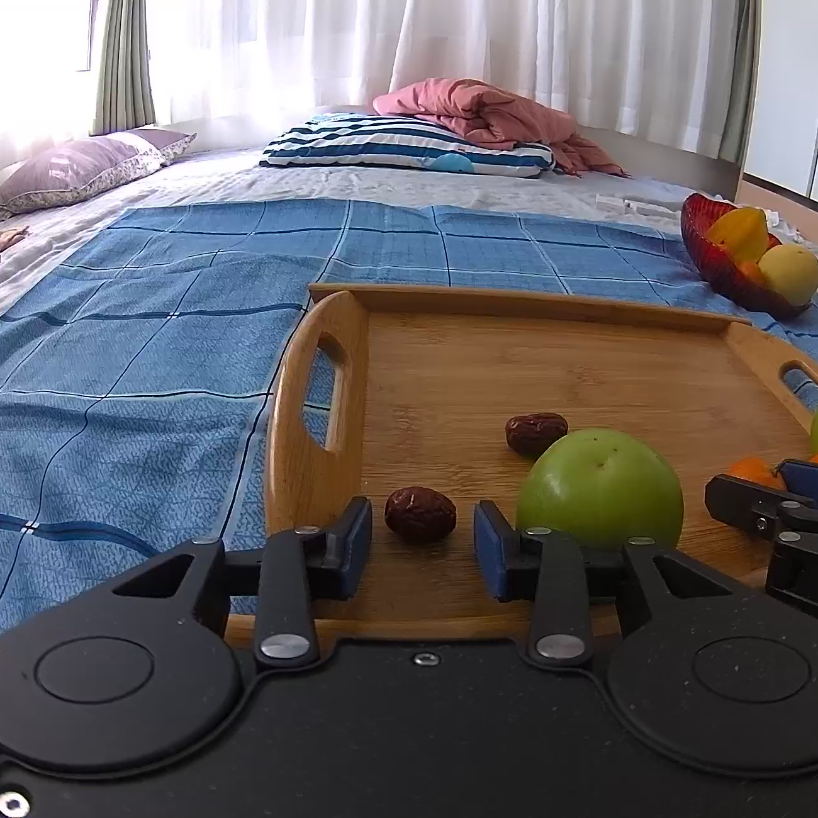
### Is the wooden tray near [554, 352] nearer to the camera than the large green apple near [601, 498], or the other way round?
The large green apple.

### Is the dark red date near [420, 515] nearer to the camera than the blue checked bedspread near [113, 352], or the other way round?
The dark red date.

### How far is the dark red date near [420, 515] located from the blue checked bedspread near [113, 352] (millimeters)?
253mm.

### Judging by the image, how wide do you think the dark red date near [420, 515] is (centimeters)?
3cm.

